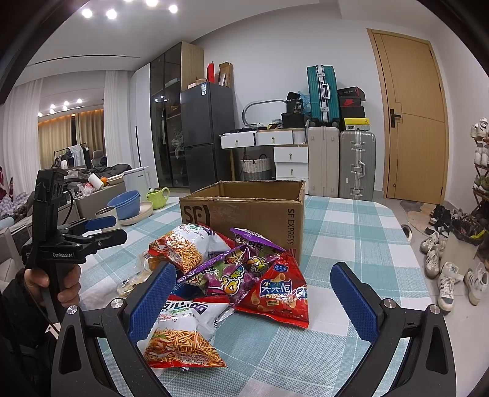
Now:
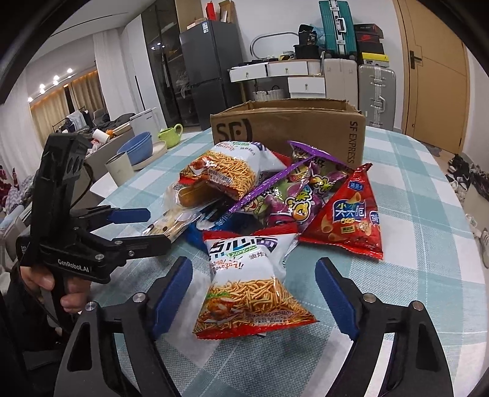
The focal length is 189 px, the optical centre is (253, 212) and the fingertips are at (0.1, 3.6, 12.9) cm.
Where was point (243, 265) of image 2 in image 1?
[177, 319]
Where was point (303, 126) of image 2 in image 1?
[250, 213]
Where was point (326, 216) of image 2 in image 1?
[255, 291]
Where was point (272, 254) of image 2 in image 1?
[201, 315]
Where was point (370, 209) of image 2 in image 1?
[297, 286]
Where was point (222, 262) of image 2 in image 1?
[164, 315]
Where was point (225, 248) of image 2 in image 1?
[169, 306]
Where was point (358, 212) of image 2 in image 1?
[284, 288]
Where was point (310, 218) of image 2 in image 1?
[240, 292]
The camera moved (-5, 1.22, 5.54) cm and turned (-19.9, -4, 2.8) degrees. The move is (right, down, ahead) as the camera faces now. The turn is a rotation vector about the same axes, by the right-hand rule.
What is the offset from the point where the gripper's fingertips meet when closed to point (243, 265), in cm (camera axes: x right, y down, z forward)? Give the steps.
Same point in image 1: (177, 319)
Lens distortion: too large to triangulate
Depth ≈ 12.3 cm
Right of the camera = (x - centre x) × depth / focal length = (243 - 253) × 12.3 / 189 = -0.7 cm
Down from the camera = (y - centre y) × depth / focal length = (265 - 212) × 12.3 / 189 = 3.4 cm
Offset = (right, down, depth) - fingertips = (-0.7, 3.4, 12.3) - (0.1, 3.6, 12.9) = (-0.8, -0.2, -0.6) cm
Between the fingers? yes
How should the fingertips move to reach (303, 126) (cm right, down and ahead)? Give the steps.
Same point in image 1: (250, 213)
Lens distortion: too large to triangulate
Depth ≈ 20.9 cm
Right of the camera ≈ 6.2 cm
Down from the camera ≈ -10.5 cm
Offset = (right, down, depth) - fingertips = (6.2, -10.5, 20.9) - (0.1, 3.6, 12.9) = (6.1, -14.1, 8.0) cm
Between the fingers? no
